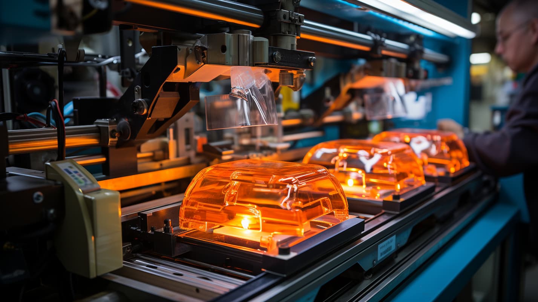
Based on the photo, the length of the yellow machine component is estimated at 0.190 m.
Between the yellow machine component and the transparent plastic film seen at (243,101), the more distant from the lens is the transparent plastic film.
The image puts the illuminated orange dome seen at (261,199) at a depth of 1.161 m.
